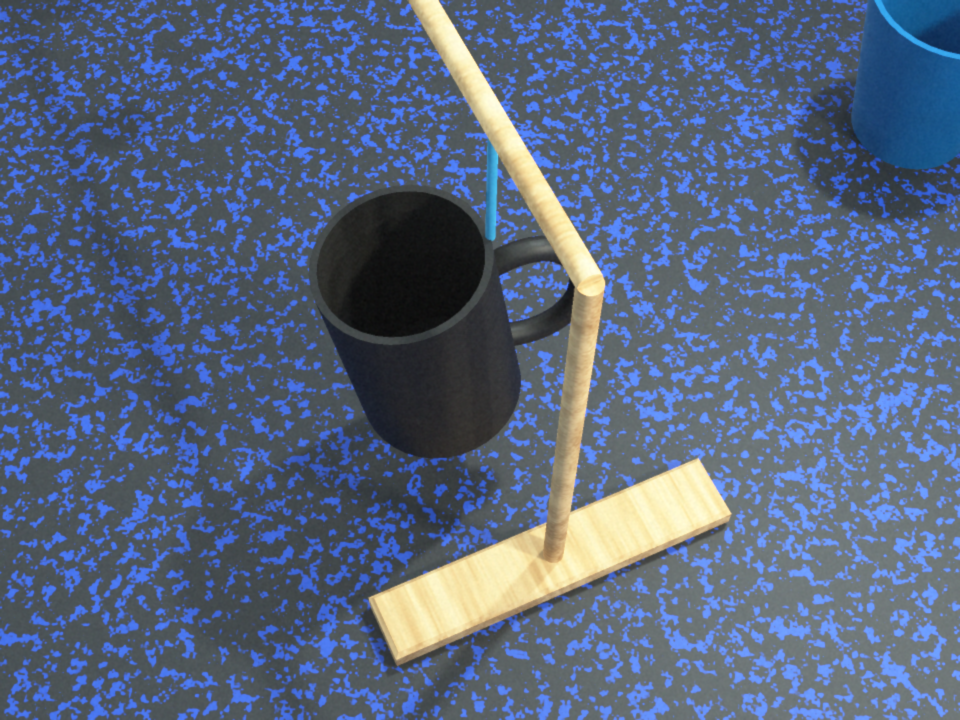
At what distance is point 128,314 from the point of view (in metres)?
0.700

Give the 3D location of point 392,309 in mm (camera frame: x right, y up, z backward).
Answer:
(-37, 21, -613)

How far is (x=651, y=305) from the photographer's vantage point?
705mm

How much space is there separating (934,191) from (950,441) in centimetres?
14.4

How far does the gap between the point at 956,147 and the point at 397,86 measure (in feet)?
0.951

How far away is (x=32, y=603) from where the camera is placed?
626 millimetres

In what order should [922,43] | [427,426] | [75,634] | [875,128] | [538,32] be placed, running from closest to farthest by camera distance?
[427,426] → [75,634] → [922,43] → [875,128] → [538,32]

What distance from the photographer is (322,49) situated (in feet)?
2.577

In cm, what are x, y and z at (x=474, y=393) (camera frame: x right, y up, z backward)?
(-0.2, -1.3, -56.4)

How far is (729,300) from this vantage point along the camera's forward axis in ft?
2.320

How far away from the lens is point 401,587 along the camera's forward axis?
2.029ft

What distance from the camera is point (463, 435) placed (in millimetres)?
588

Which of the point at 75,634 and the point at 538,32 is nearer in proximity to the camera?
the point at 75,634

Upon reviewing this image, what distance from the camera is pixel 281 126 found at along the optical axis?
29.86 inches

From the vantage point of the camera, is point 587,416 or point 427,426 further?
point 587,416

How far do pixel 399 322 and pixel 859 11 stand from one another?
0.351 metres

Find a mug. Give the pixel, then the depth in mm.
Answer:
[416, 287], 606 mm

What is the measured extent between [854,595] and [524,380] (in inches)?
6.97
